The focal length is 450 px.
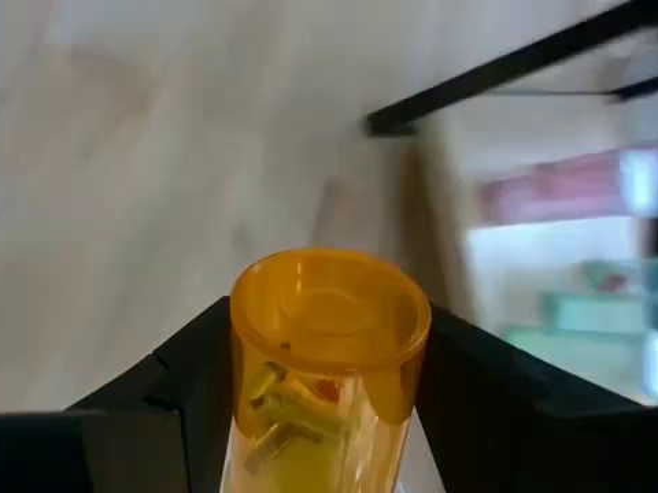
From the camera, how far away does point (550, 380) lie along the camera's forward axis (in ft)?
0.230

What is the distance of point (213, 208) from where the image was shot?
0.603 ft

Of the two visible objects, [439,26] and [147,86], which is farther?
[439,26]

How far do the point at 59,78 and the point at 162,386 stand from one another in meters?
0.139

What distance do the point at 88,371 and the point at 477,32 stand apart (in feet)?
1.071

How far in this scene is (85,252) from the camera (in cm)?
15.1

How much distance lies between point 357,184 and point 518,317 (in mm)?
109

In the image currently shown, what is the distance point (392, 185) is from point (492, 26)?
0.176 meters

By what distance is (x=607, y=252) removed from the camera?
12.61 inches

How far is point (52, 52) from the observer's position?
0.148 m

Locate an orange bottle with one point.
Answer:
[326, 359]

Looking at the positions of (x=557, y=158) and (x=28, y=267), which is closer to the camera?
(x=28, y=267)

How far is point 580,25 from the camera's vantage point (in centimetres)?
16.3

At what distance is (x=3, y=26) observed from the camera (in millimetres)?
139

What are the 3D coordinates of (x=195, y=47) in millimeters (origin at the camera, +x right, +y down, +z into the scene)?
(-57, -85, 184)

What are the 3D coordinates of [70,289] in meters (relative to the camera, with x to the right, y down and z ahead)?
(-0.090, 0.015, 0.147)

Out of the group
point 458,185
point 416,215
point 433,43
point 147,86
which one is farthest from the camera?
point 433,43

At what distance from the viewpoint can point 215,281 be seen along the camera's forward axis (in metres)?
0.182
